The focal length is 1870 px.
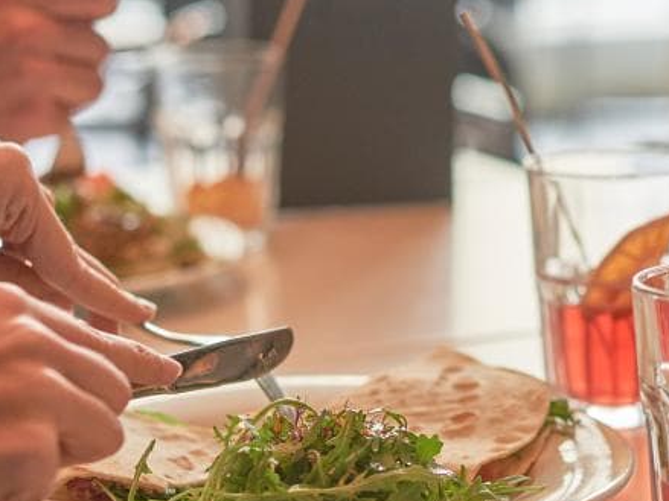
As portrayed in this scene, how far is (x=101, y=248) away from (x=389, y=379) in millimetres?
493

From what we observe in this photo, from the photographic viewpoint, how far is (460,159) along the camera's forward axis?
6.98 feet

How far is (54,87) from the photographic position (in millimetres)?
1476

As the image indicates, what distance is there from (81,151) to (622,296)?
637mm

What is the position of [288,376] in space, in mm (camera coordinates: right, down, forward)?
(-28, 79, 1170)

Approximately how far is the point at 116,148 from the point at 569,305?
5.17m

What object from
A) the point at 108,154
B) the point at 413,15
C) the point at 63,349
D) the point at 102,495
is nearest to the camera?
the point at 63,349

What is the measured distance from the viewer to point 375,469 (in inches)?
34.1

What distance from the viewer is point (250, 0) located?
194 centimetres

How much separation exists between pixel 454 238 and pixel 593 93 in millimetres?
4460

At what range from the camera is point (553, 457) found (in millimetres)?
966

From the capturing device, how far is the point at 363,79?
6.19 feet

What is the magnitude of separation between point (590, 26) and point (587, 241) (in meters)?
4.98

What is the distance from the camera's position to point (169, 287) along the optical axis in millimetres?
1484

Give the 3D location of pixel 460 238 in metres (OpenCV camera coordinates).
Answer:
(0.12, -0.01, 1.72)

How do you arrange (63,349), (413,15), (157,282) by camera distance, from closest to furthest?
(63,349), (157,282), (413,15)

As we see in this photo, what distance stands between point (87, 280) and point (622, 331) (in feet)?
1.10

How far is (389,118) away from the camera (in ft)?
6.15

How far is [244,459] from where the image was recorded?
89 centimetres

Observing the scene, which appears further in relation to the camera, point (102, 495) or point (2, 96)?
point (2, 96)

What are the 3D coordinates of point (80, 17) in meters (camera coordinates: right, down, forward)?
(-0.19, -0.18, 1.46)

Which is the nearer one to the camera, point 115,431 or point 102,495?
point 115,431

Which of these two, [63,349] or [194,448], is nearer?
[63,349]
